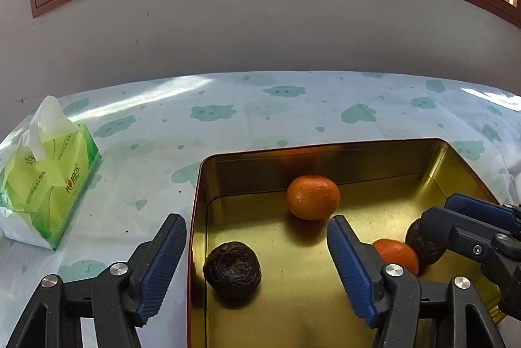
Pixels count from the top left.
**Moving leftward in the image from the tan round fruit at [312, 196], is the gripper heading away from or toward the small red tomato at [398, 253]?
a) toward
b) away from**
b) away from

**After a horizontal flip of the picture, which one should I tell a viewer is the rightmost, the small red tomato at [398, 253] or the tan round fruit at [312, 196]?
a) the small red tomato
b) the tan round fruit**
b) the tan round fruit

